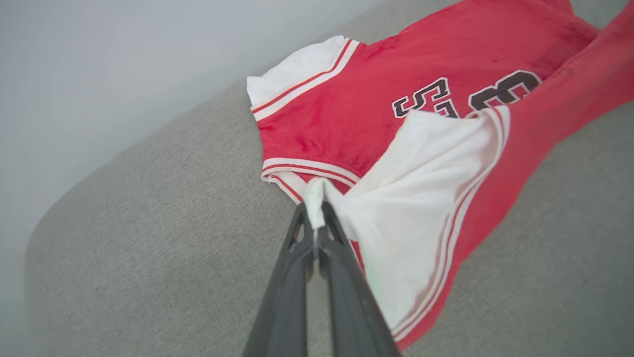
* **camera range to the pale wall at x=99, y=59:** 13 inches
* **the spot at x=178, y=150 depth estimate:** 13 inches
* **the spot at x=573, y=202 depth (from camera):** 8 inches
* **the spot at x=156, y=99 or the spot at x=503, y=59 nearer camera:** the spot at x=503, y=59
